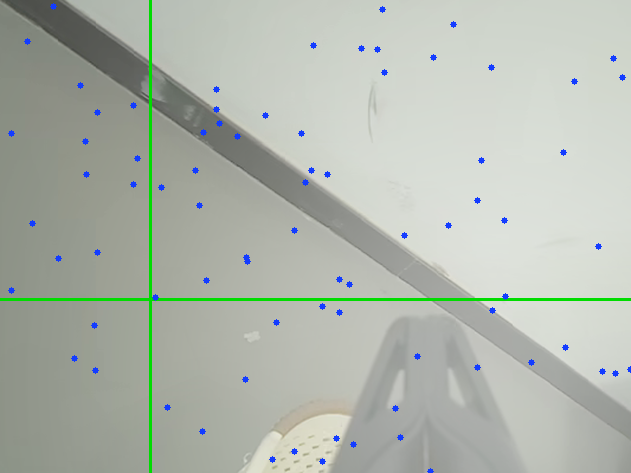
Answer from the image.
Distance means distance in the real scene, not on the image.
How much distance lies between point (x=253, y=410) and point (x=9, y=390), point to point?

18.8 cm

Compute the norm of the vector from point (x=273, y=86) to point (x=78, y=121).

18.8 cm

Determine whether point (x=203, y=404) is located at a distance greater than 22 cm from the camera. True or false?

true

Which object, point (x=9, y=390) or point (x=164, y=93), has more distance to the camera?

point (x=164, y=93)

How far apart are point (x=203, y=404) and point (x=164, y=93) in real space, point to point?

33.6 cm

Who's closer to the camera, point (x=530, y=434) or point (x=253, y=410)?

point (x=253, y=410)

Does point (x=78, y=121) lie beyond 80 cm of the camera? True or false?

false

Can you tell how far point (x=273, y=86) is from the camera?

60.9 cm

